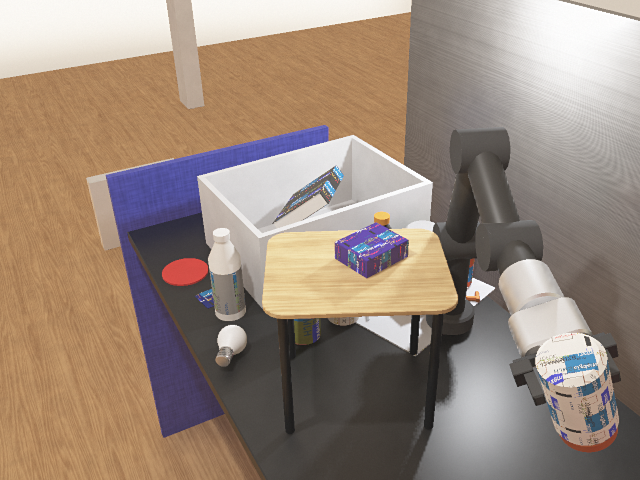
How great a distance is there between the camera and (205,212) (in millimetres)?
1455

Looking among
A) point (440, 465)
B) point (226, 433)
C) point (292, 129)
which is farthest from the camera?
point (292, 129)

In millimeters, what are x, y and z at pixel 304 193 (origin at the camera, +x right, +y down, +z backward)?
(-33, -99, -1421)

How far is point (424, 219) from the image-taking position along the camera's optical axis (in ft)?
4.645

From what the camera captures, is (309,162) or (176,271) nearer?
(176,271)

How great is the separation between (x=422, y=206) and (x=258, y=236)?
37.9cm

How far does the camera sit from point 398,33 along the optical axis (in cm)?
579.9

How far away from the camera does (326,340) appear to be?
1224mm

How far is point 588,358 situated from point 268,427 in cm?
54.8

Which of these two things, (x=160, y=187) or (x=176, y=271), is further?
(x=160, y=187)

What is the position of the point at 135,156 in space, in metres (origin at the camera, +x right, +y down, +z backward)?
(-1.040, -0.471, -3.755)

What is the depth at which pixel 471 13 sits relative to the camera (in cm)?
148.0

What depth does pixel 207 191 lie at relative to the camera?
4.585 feet

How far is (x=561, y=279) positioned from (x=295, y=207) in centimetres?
60.7

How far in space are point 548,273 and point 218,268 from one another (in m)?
0.607

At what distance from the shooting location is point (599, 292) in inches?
53.75

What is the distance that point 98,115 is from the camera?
14.138ft

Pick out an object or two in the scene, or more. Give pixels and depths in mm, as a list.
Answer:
- bottle [226, 277]: 1225 mm
- bulb [230, 344]: 1161 mm
